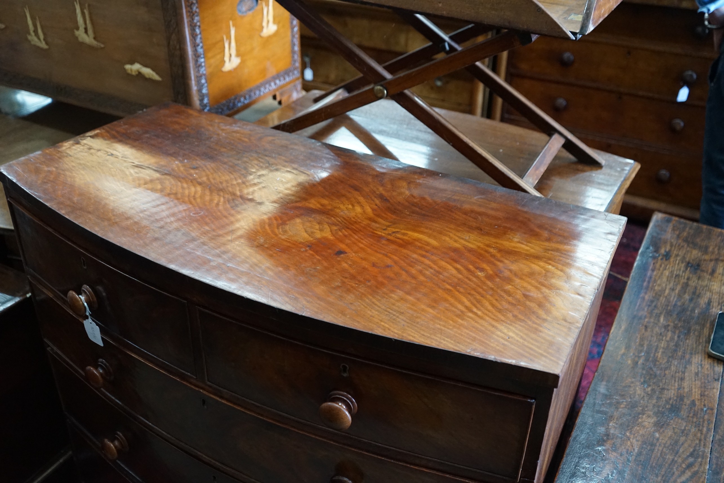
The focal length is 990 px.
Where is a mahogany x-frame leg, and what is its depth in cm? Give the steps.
Location: (508, 95)
Edge pixels: (395, 10), (602, 165)
Size in pixels = √((602 - 395)² + (165 - 10)²) = 259 px
True size ≈ 65.0 cm
Distance from the camera = focal length × true size / size in pixels = 990 × 65.0 / 259 = 248.5 cm
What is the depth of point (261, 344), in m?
1.889
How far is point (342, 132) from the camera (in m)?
2.533
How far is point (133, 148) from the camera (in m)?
2.252
